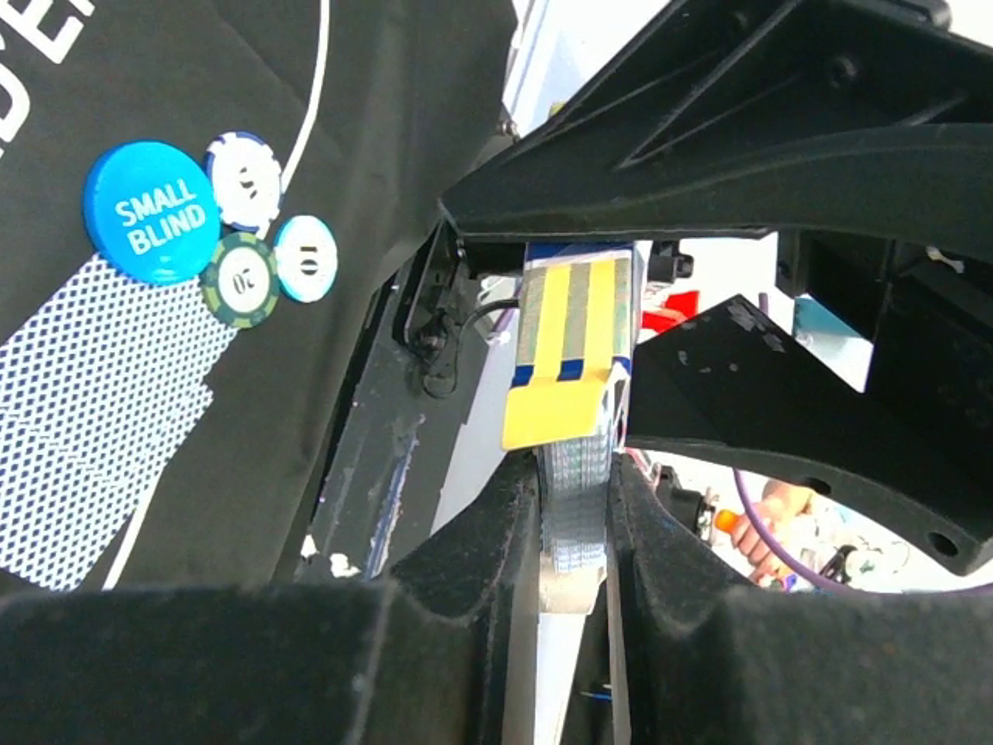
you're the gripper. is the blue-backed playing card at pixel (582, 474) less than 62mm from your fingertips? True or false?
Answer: true
